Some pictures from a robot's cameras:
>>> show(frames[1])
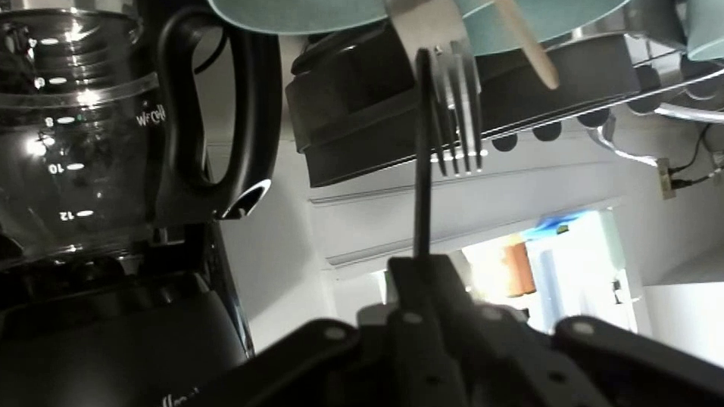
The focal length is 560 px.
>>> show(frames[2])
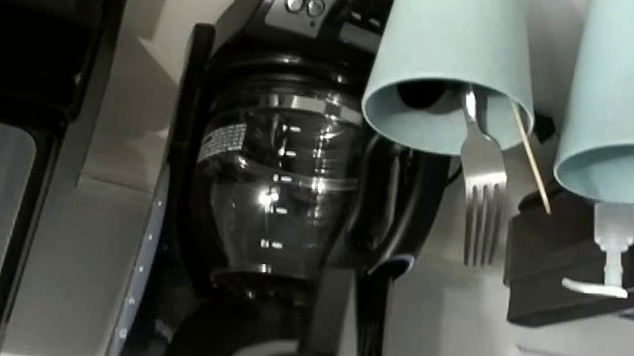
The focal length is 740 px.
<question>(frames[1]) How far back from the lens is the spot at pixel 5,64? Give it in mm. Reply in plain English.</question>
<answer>The depth is 239 mm.</answer>
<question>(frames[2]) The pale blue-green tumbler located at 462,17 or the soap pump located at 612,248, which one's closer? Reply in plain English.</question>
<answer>That would be the pale blue-green tumbler.</answer>
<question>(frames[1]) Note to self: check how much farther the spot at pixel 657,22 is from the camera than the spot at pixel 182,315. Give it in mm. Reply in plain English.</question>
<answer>Close to 124 mm.</answer>
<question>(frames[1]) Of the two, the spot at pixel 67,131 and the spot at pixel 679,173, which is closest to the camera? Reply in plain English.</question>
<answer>The spot at pixel 67,131, by the look of it.</answer>
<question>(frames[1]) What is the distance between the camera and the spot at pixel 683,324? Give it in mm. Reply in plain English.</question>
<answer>Roughly 1320 mm.</answer>
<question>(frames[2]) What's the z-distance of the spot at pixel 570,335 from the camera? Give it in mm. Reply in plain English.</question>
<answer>Looks like 777 mm.</answer>
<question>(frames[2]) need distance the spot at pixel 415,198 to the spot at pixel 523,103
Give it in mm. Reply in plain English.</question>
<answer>Approximately 133 mm.</answer>
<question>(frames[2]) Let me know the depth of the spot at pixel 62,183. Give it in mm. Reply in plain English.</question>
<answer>Roughly 630 mm.</answer>
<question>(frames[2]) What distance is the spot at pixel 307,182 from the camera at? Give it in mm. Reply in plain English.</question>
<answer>The spot at pixel 307,182 sits about 494 mm away.</answer>
